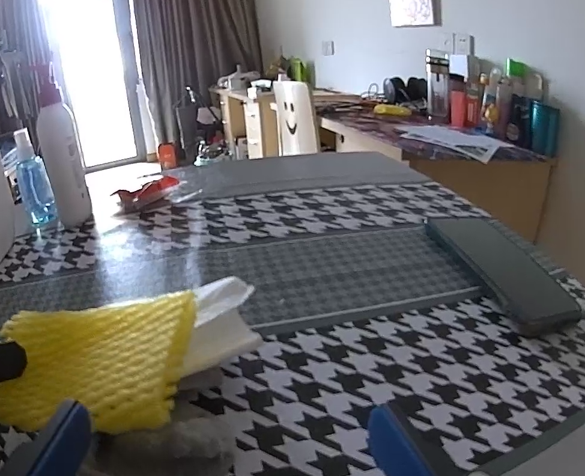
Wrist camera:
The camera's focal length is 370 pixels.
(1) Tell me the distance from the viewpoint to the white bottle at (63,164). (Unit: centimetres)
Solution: 34.3 centimetres
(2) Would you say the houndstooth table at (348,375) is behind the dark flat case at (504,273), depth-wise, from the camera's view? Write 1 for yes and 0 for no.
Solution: 0
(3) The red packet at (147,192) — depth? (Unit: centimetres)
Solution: 39.5 centimetres
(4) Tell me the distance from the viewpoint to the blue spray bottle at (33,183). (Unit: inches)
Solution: 14.6 inches
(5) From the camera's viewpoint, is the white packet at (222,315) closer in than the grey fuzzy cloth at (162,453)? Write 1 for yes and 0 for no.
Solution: 0
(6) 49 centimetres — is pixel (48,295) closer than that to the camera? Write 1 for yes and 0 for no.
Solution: 1
